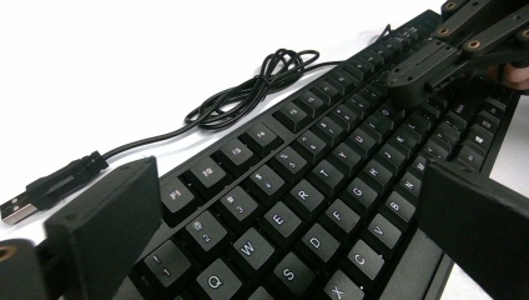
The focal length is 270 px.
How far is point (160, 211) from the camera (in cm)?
8.8
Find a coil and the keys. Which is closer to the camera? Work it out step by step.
Coil: pixel (262, 88), depth ≈ 19.5 cm
Keys: pixel (300, 206), depth ≈ 13.2 cm
Depths: 13.2 < 19.5
Answer: keys
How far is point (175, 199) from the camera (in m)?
0.120
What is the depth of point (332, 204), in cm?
13.4
